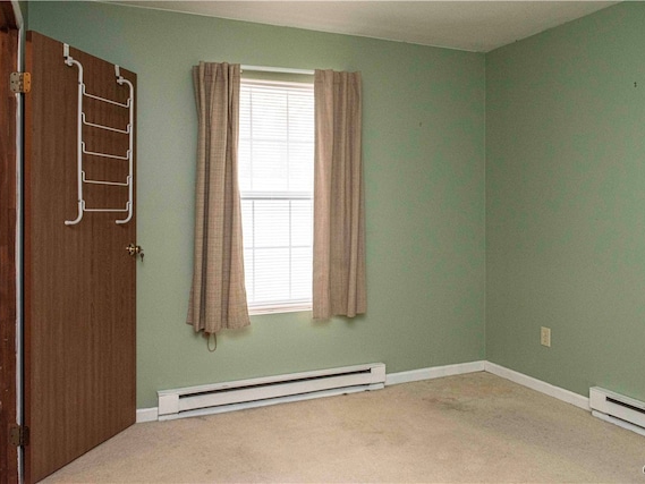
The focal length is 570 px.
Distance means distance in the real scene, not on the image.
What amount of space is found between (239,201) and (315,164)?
21.7 inches

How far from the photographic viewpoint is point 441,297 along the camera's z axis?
13.6 feet

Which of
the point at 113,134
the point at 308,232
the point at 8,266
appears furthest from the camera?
the point at 308,232

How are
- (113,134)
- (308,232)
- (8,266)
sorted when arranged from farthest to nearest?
(308,232)
(113,134)
(8,266)

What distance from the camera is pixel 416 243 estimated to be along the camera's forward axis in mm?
4051

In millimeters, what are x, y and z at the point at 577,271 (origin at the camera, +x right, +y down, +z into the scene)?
(1572, 182, 3502)

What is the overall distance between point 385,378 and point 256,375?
91 centimetres

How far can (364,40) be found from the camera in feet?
12.5

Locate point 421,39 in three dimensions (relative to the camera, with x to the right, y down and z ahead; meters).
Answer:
(0.68, -1.39, 3.90)

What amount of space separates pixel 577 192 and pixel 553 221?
0.26 metres

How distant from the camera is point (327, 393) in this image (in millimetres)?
3699

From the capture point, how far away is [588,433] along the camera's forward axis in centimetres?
305

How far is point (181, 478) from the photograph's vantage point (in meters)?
2.57

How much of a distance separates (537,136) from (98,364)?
3.01 metres

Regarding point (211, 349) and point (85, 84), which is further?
point (211, 349)

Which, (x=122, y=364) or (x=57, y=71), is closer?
(x=57, y=71)

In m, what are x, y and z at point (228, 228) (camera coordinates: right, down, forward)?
(-0.55, -0.08, 3.35)

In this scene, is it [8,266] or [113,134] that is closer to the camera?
[8,266]

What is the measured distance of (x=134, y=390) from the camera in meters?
3.21

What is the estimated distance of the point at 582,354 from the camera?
137 inches

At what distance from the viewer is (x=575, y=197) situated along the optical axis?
3.50 meters

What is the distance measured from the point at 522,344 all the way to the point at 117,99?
3019 millimetres

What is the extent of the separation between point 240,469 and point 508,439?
139 centimetres
